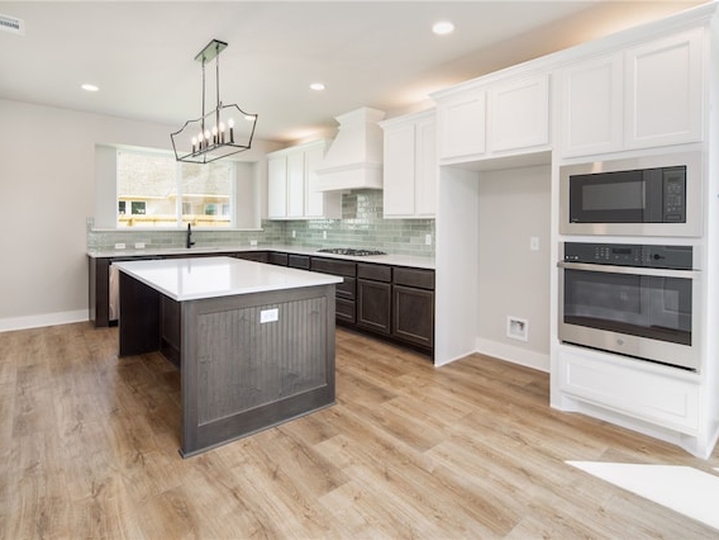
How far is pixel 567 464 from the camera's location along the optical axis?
7.45 ft

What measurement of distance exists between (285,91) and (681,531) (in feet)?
14.8

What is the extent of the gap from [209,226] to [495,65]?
4.69m

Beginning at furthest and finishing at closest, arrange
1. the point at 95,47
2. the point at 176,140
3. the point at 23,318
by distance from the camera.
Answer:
the point at 176,140 > the point at 23,318 > the point at 95,47

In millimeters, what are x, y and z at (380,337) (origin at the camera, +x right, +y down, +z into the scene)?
(224, 736, 4589)

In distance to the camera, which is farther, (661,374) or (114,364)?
(114,364)

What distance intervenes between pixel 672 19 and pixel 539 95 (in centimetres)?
79

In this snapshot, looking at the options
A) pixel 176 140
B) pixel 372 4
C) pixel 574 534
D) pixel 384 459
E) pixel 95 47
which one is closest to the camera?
pixel 574 534

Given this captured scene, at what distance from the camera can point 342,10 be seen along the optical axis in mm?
2789

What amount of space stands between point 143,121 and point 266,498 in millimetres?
5332

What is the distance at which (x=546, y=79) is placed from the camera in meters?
2.92

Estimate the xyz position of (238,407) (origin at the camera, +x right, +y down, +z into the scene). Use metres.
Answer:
(-0.72, 0.82, 2.49)

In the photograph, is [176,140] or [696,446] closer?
[696,446]

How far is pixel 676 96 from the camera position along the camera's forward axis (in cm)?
236

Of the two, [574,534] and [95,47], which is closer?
[574,534]

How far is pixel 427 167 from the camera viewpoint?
413cm

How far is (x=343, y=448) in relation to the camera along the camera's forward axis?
2.40m

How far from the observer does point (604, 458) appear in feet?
7.69

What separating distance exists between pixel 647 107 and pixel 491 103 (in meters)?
1.09

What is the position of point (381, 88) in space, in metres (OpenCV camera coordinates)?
(0.22, -1.84, 4.29)

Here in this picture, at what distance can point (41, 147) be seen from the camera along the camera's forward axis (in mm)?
4920

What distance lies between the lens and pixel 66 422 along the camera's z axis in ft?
8.61

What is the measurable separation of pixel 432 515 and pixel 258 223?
578cm
